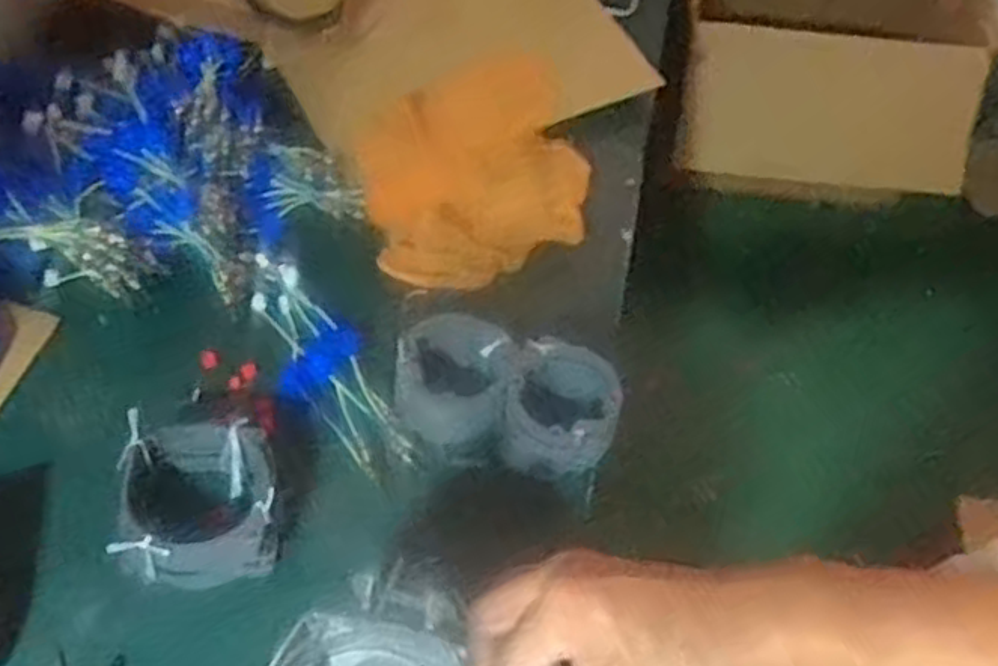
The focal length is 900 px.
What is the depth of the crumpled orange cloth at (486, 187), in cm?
97.8
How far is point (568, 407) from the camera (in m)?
0.776
